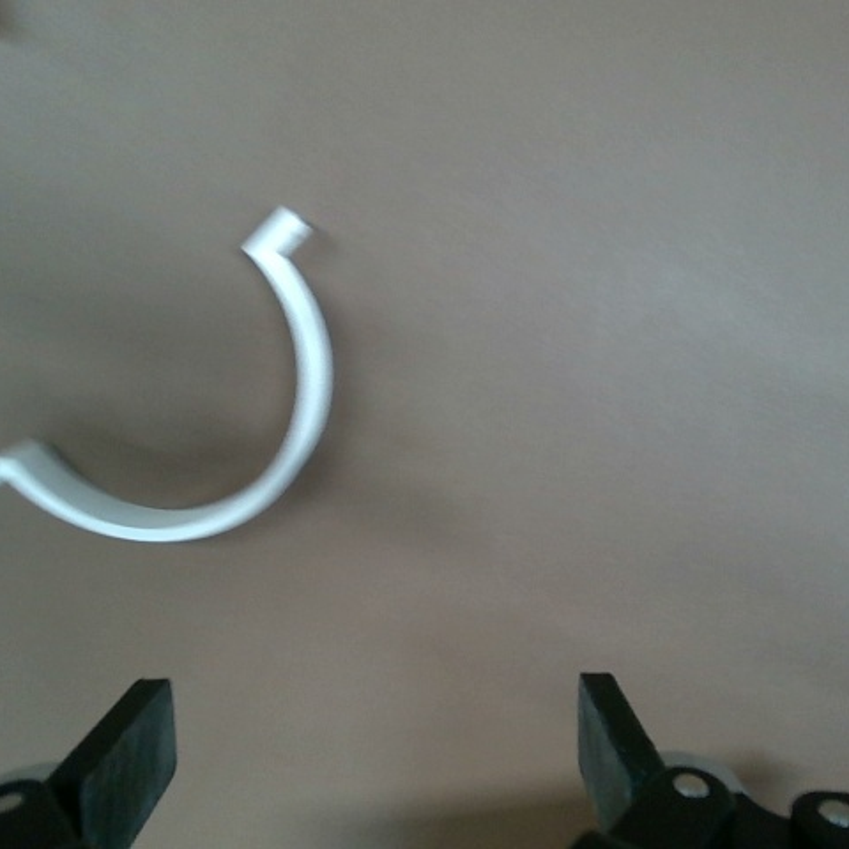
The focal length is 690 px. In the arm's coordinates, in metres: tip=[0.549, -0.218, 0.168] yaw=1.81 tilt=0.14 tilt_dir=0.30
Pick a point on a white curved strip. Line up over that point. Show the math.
White curved strip: pixel (30, 467)
Where the gripper would land: (398, 476)
Gap right in the image: about -0.172 m
Gap up in the image: about 0.013 m
Image right, in the arm's axes = (cos(yaw), sin(yaw)) = (cos(1.81), sin(1.81)) = (-0.237, 0.972)
Image up, in the arm's axes = (-sin(yaw), cos(yaw)) = (-0.972, -0.237)
Move = gap right * image right + gap up * image up = -0.172 * (-0.237, 0.972) + 0.013 * (-0.972, -0.237) = (0.028, -0.170) m
New position = tip + move = (0.549, -0.218) + (0.028, -0.170) = (0.577, -0.388) m
Length of the move = sqrt(0.028^2 + (-0.170)^2) = 0.172 m
Already lined up (within 0.02 m)? 0.172 >= 0.02, so no
